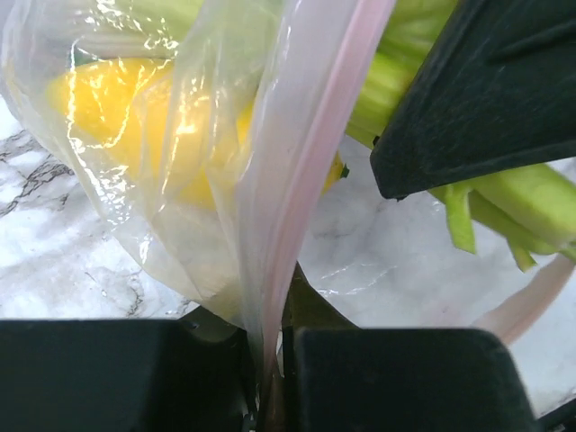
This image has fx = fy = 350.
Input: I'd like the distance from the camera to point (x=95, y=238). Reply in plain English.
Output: From where the picture was taken, point (x=95, y=238) is about 23.3 cm away.
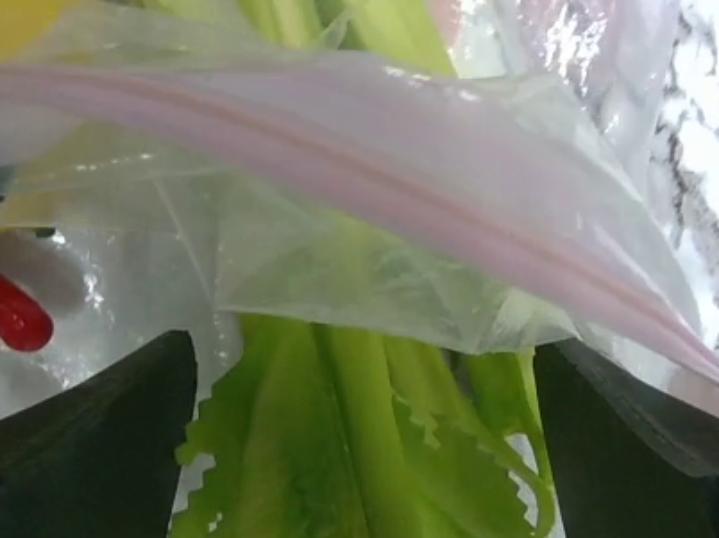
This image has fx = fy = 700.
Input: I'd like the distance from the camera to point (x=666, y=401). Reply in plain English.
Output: From where the picture was taken, point (x=666, y=401) is about 9.9 cm away.
